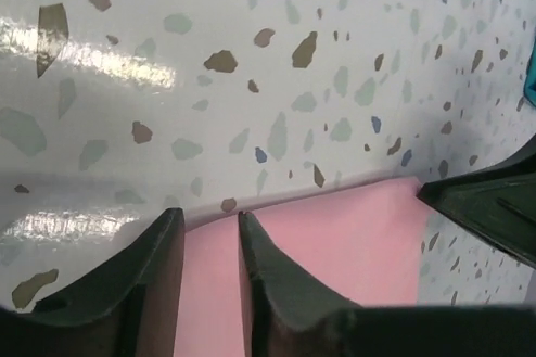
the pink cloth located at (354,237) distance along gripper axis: 65 mm
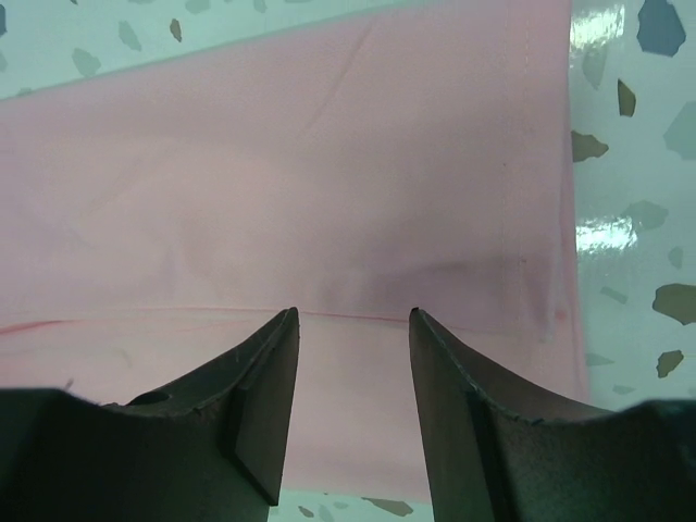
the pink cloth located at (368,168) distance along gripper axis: 63 mm
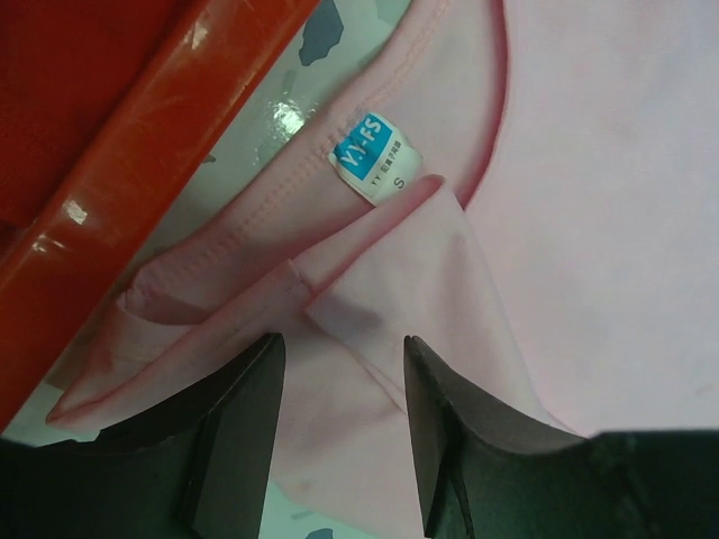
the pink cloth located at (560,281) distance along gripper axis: 53 mm
